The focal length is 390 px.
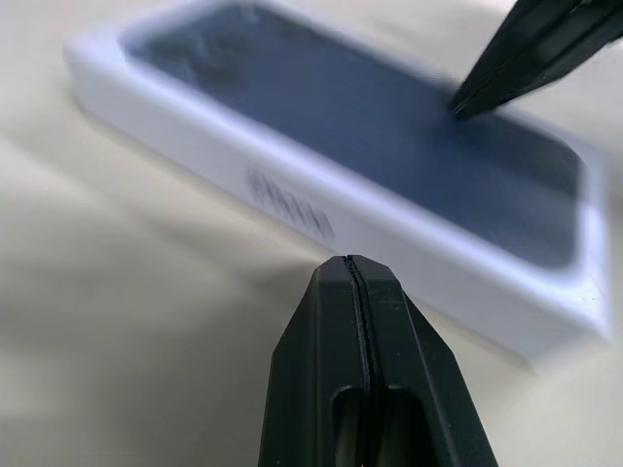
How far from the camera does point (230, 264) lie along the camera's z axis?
0.11 m

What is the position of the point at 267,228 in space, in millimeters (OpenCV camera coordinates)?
(-14, -3, 117)

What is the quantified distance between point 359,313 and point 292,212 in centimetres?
5.2

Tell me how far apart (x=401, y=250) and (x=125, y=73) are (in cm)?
9.7

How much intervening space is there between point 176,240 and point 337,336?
0.07m

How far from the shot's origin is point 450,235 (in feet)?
0.31

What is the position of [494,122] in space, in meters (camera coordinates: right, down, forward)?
(0.067, -0.042, 0.140)

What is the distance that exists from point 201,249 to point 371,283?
57 mm

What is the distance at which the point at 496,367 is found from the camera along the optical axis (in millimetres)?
102

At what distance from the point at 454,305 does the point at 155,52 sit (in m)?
0.12

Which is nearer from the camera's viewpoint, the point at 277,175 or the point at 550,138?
the point at 277,175

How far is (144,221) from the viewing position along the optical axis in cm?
11.2

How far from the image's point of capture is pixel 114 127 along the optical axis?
129mm

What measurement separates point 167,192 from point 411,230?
74 mm

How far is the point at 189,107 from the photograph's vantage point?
10.9 centimetres

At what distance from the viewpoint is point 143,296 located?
0.327 feet

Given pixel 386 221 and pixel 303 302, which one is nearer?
pixel 303 302

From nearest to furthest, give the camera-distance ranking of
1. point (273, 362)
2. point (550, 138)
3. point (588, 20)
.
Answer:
point (273, 362), point (588, 20), point (550, 138)

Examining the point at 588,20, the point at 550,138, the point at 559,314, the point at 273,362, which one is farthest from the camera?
the point at 550,138

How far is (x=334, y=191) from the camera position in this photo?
0.328 feet

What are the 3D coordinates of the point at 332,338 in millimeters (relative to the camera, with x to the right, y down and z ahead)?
(3, 16, 62)

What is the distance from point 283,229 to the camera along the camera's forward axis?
0.385ft
